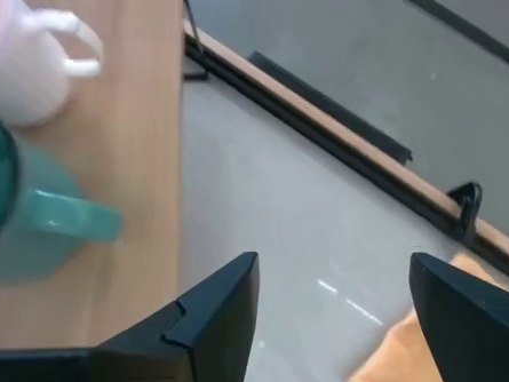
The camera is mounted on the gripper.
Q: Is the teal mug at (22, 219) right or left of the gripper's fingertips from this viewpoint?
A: left
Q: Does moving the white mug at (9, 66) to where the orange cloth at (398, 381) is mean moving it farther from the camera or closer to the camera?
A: farther
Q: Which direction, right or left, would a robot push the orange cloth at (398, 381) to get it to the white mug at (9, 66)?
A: left
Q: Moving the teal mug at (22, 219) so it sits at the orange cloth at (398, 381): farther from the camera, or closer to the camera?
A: farther
